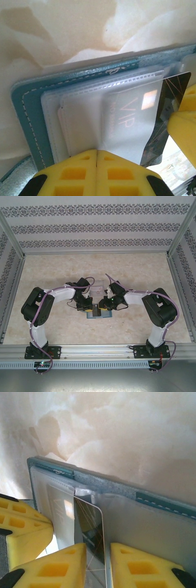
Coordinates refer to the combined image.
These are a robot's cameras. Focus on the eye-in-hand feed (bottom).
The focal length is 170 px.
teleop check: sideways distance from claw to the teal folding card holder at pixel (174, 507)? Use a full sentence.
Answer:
The sideways correction needed to align the end effector with the teal folding card holder at pixel (174, 507) is 28 mm right.
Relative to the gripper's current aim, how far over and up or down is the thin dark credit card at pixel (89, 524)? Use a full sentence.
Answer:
Relative to where the gripper currently aims, the thin dark credit card at pixel (89, 524) lies 5 mm left and 13 mm up.
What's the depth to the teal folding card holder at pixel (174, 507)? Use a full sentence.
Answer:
From where the picture was taken, the teal folding card holder at pixel (174, 507) is about 62 mm away.
